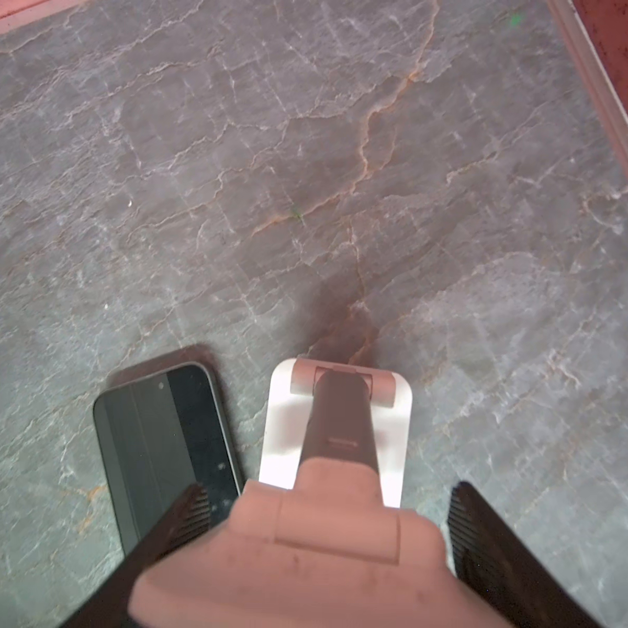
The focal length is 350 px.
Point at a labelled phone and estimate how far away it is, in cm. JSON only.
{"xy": [159, 419], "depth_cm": 19.7}
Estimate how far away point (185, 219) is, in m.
0.22
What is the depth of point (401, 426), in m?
0.16
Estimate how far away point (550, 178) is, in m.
0.21
